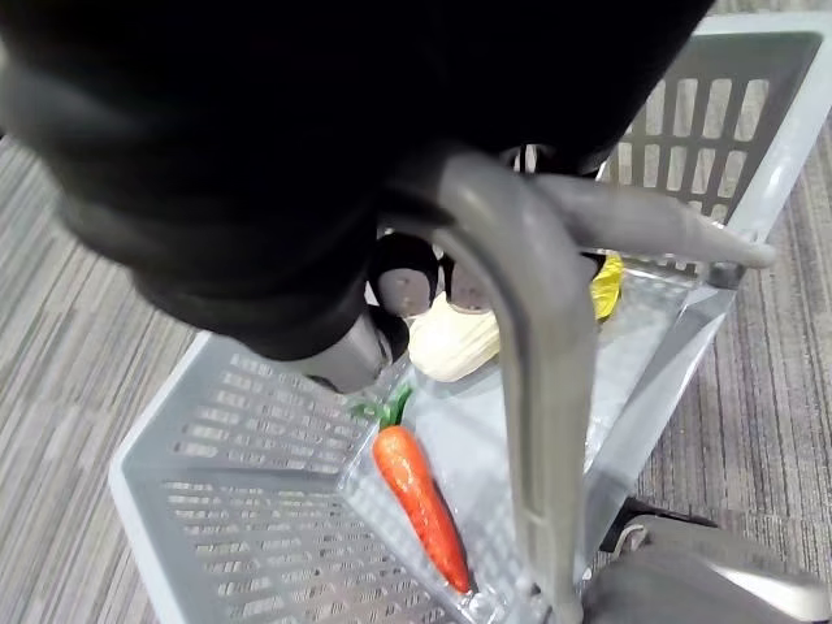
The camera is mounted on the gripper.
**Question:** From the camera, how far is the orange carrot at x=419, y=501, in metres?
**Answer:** Approx. 0.352 m.

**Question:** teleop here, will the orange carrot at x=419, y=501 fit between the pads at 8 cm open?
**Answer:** Yes.

